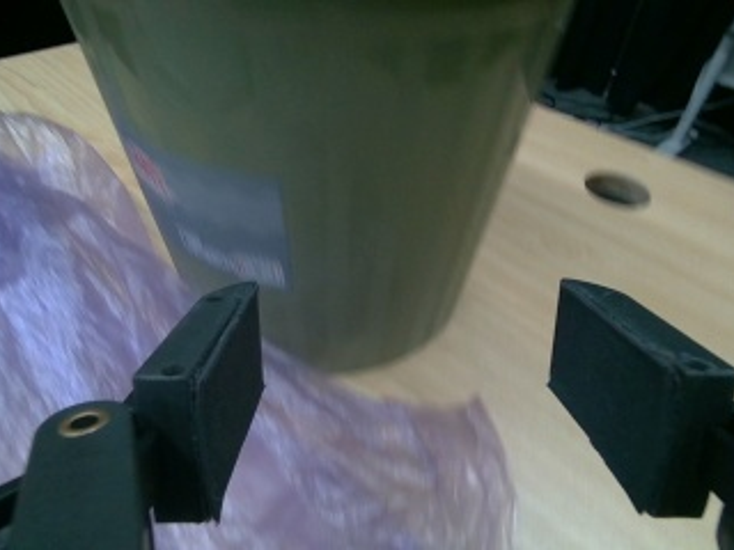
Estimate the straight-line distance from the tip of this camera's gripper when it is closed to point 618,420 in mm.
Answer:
49

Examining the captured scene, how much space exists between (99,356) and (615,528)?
0.816 feet

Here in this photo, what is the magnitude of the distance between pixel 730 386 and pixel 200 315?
0.256ft

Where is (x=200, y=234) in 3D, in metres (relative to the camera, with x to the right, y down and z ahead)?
(-0.065, -0.016, 0.193)

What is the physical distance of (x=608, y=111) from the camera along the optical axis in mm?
1947

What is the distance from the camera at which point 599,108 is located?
6.411 feet

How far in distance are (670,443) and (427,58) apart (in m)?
0.109

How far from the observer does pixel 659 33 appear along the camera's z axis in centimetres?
174.5

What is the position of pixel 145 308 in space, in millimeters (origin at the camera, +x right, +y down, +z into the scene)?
(-118, 18, 264)

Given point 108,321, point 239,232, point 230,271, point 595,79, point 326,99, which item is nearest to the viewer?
point 326,99

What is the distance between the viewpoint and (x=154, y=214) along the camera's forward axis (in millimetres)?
215

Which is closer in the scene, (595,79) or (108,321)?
(108,321)

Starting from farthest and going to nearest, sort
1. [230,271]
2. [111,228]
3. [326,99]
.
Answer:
[111,228], [230,271], [326,99]

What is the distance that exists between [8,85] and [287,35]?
481 millimetres

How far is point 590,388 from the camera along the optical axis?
8.6cm

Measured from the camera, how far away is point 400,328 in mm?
236

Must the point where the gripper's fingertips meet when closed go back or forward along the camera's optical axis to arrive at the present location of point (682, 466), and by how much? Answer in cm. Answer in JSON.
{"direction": "back", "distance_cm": 4.4}

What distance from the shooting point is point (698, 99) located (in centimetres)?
162.3

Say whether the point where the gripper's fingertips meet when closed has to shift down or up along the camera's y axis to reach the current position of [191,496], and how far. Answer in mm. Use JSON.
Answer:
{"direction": "down", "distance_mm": 24}

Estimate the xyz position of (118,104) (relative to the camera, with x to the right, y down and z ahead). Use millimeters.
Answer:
(-86, -59, 170)

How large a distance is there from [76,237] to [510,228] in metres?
0.273

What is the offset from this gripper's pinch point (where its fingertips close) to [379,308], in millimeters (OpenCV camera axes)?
(-3, 8, 105)

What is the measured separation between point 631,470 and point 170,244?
199 mm

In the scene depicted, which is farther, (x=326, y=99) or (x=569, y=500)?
(x=569, y=500)

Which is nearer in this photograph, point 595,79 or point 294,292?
point 294,292

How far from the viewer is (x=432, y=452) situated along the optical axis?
22.3 centimetres

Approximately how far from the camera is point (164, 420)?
0.065 meters
